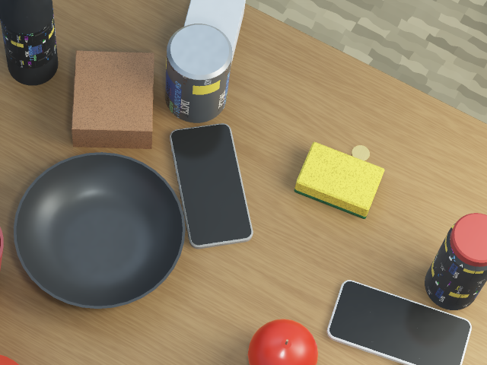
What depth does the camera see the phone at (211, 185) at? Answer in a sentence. Along the camera's viewing axis, the phone at (211, 185) is 1.56m out.
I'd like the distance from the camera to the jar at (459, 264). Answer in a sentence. The camera sees the jar at (459, 264) at a depth of 1.41m.
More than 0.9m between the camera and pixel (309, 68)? yes
